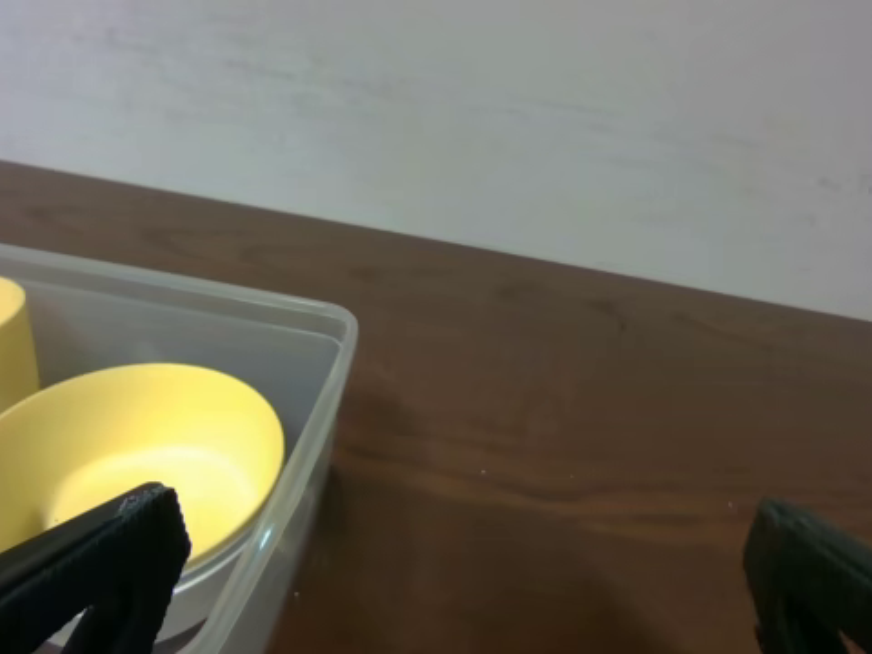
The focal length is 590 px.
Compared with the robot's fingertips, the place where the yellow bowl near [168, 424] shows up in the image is higher.
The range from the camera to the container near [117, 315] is 0.287 m.
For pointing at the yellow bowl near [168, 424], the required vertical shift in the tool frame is down.
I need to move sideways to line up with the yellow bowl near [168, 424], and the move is 0.140 m to the left.
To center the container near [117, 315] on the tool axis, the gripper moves 0.167 m to the left and 0.044 m down.
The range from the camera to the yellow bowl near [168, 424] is 0.283 m.
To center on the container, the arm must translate left.
